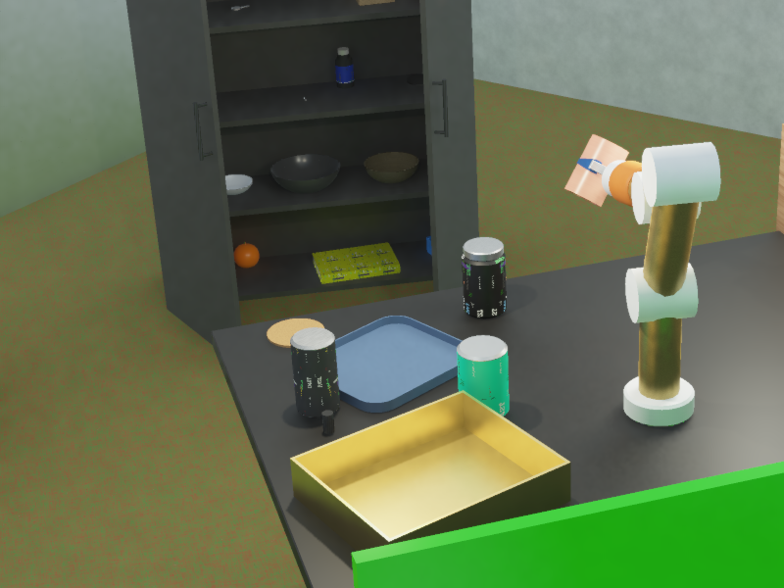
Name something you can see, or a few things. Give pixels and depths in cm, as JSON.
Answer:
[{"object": "tray", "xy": [393, 363], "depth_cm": 253.1}, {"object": "can", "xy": [484, 370], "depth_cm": 231.9}]

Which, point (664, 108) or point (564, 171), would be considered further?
point (664, 108)

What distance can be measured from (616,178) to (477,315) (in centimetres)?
34.3

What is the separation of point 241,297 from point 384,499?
2381mm

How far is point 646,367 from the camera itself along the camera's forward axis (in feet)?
7.590

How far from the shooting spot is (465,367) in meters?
2.329

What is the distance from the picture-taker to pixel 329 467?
2231 mm

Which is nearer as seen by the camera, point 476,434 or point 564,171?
point 476,434

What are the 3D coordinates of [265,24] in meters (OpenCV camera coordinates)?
(-0.330, -0.701, 4.185)

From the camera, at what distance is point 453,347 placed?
2.566 metres

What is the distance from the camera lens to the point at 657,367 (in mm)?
2302

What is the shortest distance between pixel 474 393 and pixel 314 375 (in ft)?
0.778

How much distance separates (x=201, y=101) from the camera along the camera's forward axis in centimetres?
389.7

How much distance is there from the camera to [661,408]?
230.9 centimetres

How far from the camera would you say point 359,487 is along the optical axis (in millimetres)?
2223

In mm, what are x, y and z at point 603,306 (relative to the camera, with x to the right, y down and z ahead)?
(350, 20, 2671)

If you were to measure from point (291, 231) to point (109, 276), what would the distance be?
0.549 metres

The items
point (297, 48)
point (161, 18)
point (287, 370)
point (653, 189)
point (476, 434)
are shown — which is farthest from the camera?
point (297, 48)
